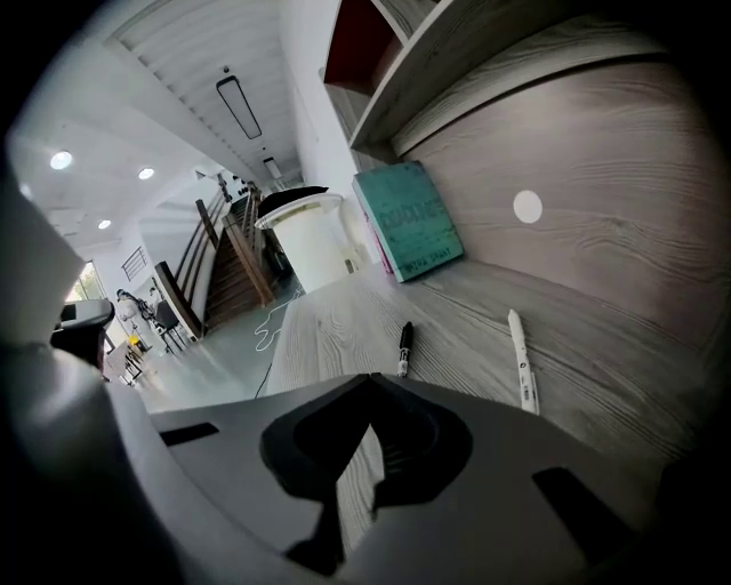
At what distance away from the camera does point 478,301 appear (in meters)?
0.232

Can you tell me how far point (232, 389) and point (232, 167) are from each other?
3.651 m

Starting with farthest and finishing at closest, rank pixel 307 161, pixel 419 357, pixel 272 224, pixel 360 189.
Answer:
pixel 307 161 > pixel 272 224 > pixel 360 189 > pixel 419 357

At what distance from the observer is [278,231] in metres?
0.774

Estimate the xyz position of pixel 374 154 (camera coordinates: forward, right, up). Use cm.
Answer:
(37.7, 0.9, 35.2)

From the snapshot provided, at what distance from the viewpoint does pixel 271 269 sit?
317.8 cm

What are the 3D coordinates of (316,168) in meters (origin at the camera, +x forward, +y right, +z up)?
(1.665, -0.604, 1.388)

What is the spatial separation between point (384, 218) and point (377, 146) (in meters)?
0.231

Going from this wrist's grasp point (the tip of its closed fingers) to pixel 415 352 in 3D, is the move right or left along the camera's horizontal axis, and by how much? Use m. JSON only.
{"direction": "right", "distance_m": 0.061}

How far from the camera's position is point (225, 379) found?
97.4 centimetres

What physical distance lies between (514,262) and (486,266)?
0.058 meters

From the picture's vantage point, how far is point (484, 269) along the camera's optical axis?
298 millimetres

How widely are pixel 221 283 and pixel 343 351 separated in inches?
141.99

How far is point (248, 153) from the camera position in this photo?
7.492 feet

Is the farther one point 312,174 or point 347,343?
point 312,174

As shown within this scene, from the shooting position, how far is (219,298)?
2429mm

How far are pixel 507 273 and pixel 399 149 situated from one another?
0.395 m

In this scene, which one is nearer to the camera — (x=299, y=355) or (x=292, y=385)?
(x=292, y=385)

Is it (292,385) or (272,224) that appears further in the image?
(272,224)

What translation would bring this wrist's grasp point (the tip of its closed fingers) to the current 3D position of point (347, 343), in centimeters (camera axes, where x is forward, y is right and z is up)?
(14.7, -2.7, -2.6)

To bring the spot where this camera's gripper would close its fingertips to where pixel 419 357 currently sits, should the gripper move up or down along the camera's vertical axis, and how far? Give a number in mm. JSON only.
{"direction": "down", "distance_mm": 23}

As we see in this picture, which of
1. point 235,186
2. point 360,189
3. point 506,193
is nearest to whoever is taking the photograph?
point 506,193

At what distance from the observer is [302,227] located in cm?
77.1

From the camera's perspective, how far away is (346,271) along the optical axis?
1001 millimetres

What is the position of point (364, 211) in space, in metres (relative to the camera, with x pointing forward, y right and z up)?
(0.387, -0.013, 0.188)

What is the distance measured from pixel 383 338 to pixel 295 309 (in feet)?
0.998

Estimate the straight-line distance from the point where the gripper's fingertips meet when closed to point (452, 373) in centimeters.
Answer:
10.6
